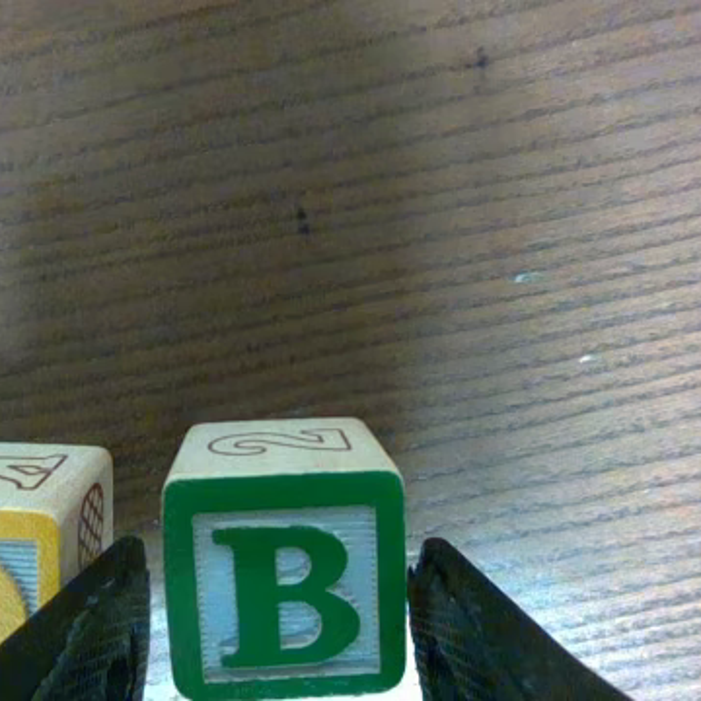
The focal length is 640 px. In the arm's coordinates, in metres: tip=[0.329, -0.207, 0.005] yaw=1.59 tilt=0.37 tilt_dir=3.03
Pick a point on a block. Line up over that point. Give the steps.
Block: pixel (285, 489)
Where the gripper would land: (269, 575)
Error right in the picture: about 0.000 m
Error up in the picture: about 0.018 m
Picture right, in the arm's axes = (cos(yaw), sin(yaw)) = (cos(1.59), sin(1.59)) = (-0.019, 1.000)
Picture up, in the arm's axes = (-sin(yaw), cos(yaw)) = (-1.000, -0.019)
Move = error right * picture right + error up * picture up = 0.000 * (-0.019, 1.000) + 0.018 * (-1.000, -0.019) = (-0.018, 0.000) m
New position = tip + move = (0.329, -0.207) + (-0.018, 0.000) = (0.311, -0.207) m
Length of the move = sqrt((-0.018)^2 + 0.000^2) = 0.018 m
Lined up to begin with (within 0.02 m)? 0.018 < 0.02, so yes
